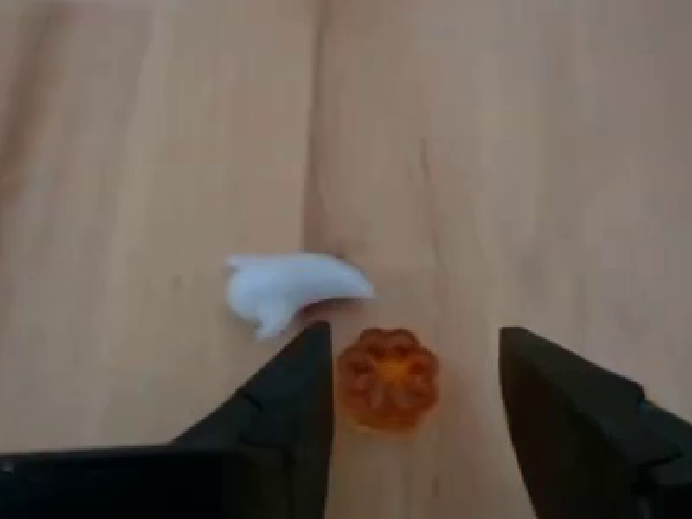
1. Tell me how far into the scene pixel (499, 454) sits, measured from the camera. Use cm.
12.7 centimetres from the camera.
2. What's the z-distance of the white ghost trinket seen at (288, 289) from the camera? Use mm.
Maybe 130 millimetres.
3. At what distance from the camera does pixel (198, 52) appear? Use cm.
Estimated at 16.3 centimetres.
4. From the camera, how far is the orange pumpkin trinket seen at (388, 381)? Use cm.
Estimated at 12.6 centimetres.
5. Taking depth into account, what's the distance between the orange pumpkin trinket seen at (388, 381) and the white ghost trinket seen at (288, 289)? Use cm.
Roughly 3.1 centimetres in a straight line.
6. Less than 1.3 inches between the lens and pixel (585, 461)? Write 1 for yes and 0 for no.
0
